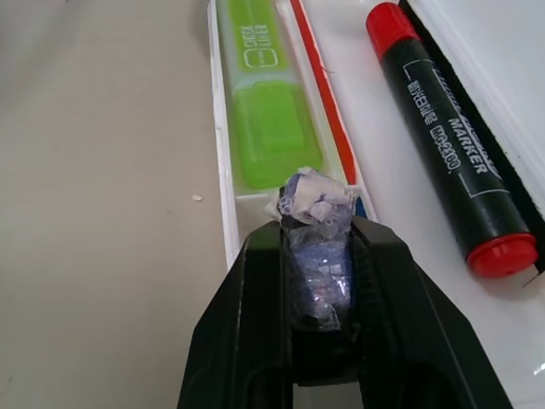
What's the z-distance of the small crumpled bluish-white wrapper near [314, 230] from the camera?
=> about 3.4 inches
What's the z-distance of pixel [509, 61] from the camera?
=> about 5.5 inches
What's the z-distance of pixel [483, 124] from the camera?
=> about 5.3 inches
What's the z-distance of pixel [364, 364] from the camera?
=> about 2.8 inches
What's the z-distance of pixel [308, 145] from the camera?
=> about 5.0 inches
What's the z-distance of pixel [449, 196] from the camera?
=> about 4.9 inches
